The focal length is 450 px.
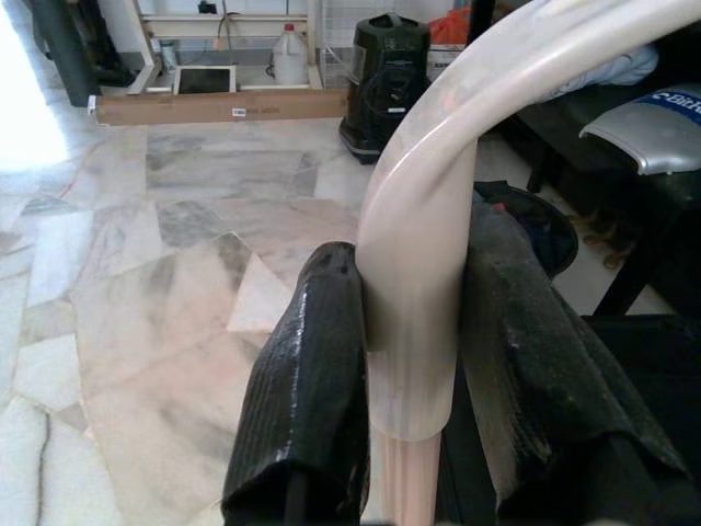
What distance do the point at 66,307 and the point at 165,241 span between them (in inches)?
10.86

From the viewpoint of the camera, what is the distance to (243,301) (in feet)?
3.309

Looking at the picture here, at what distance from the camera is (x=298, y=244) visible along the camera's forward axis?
115.9cm

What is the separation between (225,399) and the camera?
83.2 cm

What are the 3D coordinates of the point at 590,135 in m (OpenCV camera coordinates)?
(0.377, -0.188, 0.691)

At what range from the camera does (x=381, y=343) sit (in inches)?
3.57

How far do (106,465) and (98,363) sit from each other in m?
0.219

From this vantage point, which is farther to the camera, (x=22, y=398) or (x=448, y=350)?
(x=22, y=398)

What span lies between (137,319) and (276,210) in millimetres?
476

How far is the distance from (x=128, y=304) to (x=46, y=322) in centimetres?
16.5

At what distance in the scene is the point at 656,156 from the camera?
602 mm

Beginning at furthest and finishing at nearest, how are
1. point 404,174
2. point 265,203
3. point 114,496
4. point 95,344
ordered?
point 265,203 → point 95,344 → point 114,496 → point 404,174

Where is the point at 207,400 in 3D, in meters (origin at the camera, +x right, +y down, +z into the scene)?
(-0.266, 0.271, 0.829)

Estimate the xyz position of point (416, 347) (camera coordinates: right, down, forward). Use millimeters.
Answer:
(13, 18, 88)

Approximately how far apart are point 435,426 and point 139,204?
134.2 centimetres

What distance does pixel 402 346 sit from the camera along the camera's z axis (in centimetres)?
8.9

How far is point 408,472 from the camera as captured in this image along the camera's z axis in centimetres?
12.2

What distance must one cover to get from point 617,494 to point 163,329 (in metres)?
0.986

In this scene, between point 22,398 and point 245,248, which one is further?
point 245,248

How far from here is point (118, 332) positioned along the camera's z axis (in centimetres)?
93.7

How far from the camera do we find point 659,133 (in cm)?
62.2

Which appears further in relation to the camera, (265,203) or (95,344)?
(265,203)

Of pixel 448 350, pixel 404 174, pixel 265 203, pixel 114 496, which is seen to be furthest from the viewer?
pixel 265 203
